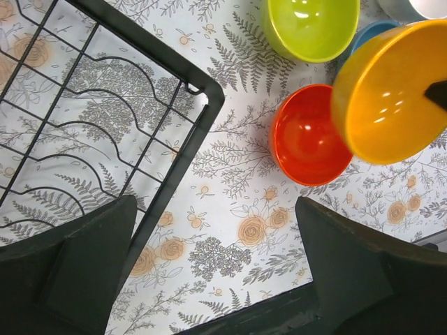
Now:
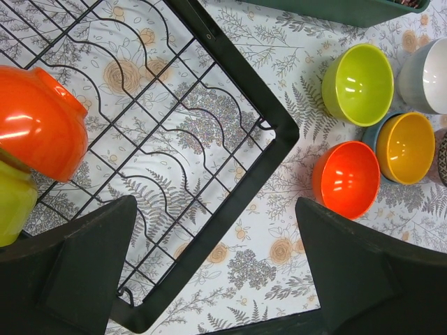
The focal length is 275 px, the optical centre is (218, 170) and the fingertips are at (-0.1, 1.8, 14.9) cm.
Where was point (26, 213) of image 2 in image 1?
out of view
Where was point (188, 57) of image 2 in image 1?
[68, 24]
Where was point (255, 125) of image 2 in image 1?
[182, 92]
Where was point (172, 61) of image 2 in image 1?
[42, 36]
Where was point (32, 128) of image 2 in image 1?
out of view
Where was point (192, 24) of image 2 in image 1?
out of view
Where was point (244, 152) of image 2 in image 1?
[176, 128]
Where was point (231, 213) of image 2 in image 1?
[168, 204]
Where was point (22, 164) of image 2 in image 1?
out of view
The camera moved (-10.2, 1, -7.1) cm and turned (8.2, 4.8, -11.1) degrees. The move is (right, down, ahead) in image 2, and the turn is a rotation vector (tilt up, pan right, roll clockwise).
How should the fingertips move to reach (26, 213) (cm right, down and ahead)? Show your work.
Match in image 1: out of view, so can't triangulate
Depth by eye ~ 21.9 cm
Right of the camera ~ -15.5 cm
Down from the camera ~ 3.5 cm
From the fingertips = (right, down, depth) - fingertips = (-15.5, 3.5, 21.9) - (-0.1, 1.8, 14.9) = (-15.4, 1.7, 7.0) cm
Between the fingers? no
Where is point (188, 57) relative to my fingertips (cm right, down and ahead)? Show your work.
Match in image 1: (68, 24)
Lens distortion: small
With the camera's turn undone = (68, 24) rotated by (-8.2, -4.8, 11.1) degrees = (76, 39)
Parallax in x = 76 - 188 = -112 px
Pixels from centre = 76 - 218 = -142 px
Depth = (focal length * move right - pixels from centre * move ahead) / parallax = (275 * (-10.2) - (-142) * (-7.1)) / (-112) = (-2805 - 1008.2) / (-112) = -3813.2 / (-112) = 34.0 cm
Right of the camera = (x - centre x) * depth / focal length = (188 - 218) * 34.0 / 275 = -3.7 cm
Down from the camera = (y - centre y) * depth / focal length = (57 - 170) * 34.0 / 275 = -14.0 cm
From the fingertips = (right, down, depth) - fingertips = (-3.7, -14.0, 34.0) - (-0.1, 1.8, 14.9) = (-3.6, -15.8, 19.1) cm
Between the fingers? no
